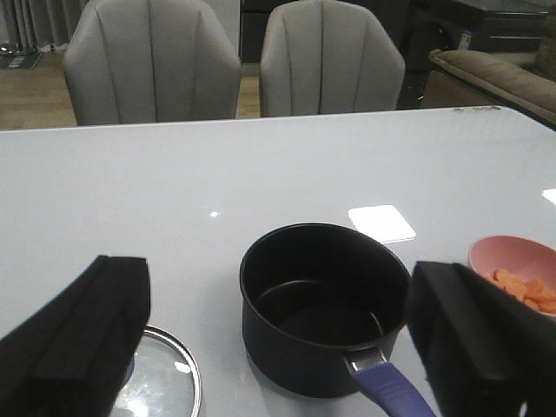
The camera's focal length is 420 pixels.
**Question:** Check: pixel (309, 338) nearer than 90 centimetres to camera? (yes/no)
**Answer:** Yes.

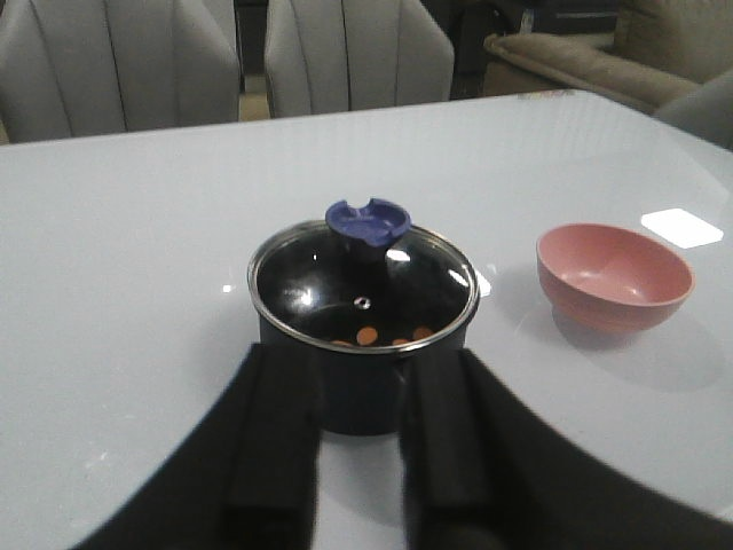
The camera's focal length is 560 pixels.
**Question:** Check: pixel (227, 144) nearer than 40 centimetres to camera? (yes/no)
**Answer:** No.

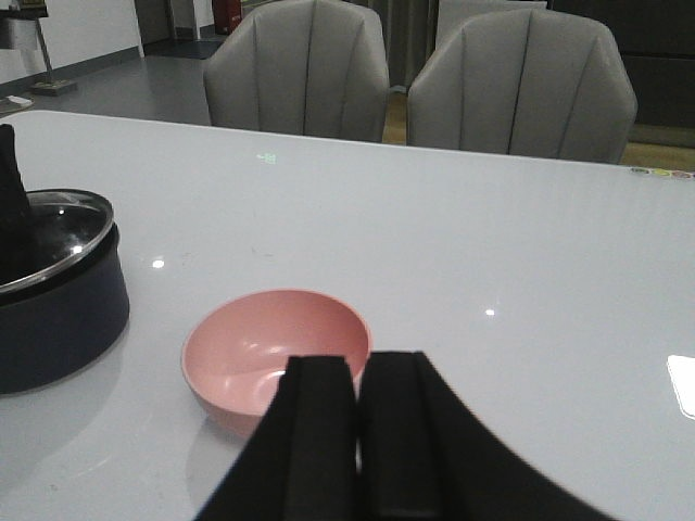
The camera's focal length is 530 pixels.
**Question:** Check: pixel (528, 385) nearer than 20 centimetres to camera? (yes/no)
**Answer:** No.

